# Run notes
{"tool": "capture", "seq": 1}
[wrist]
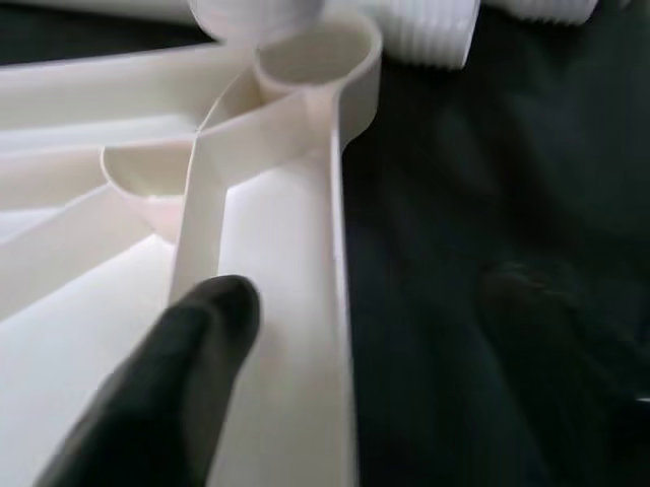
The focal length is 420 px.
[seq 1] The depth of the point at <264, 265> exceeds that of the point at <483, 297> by 2.3 inches.
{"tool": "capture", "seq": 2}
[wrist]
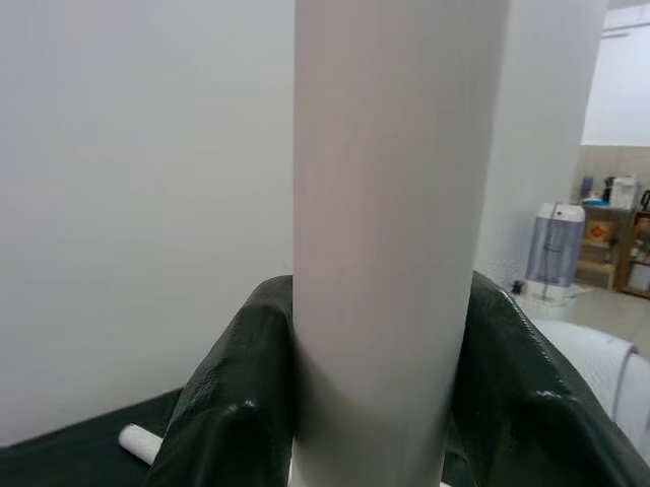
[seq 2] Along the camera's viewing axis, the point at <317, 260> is 2.5 inches out.
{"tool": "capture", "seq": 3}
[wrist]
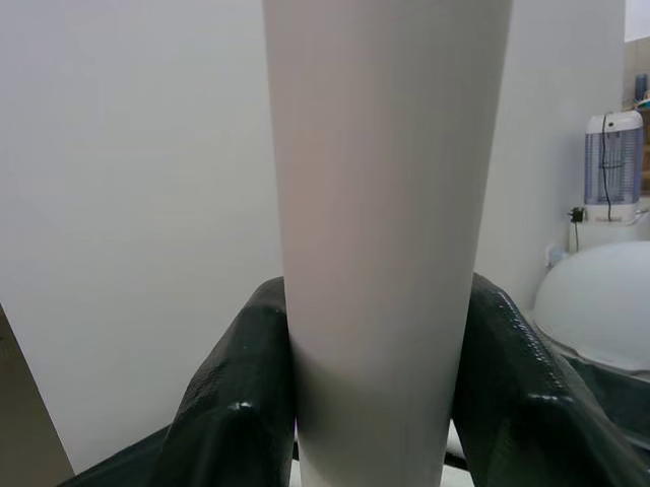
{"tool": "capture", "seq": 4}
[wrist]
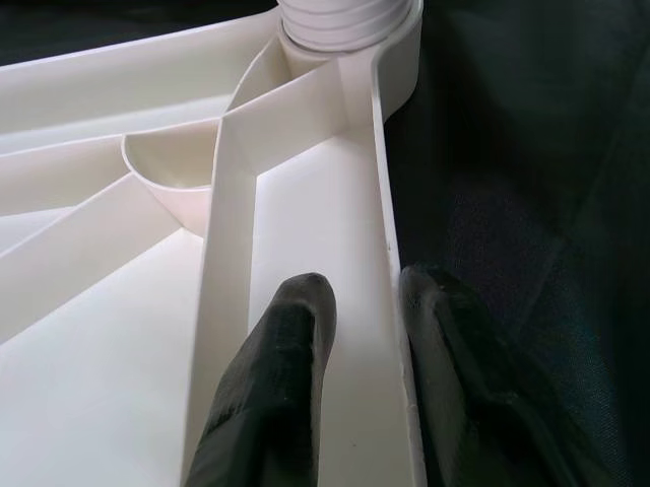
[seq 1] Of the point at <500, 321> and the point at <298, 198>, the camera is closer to the point at <500, 321>.
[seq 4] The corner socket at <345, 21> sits 5.6 inches from the camera.
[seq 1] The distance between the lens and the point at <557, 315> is 2.8 inches.
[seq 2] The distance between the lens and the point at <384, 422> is 2.6 inches.
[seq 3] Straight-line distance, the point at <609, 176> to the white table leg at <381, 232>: 45.8 inches.
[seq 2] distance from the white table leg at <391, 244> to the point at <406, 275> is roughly 0.2 inches
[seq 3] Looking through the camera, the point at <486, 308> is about 2.8 inches away.
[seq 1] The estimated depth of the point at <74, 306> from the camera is 6.3 inches.
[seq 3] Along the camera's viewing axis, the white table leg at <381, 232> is 2.2 inches out.
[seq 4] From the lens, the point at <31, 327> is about 6.9 inches away.
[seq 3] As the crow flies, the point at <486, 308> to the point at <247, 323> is 1.6 inches.
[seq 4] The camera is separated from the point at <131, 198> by 5.8 inches.
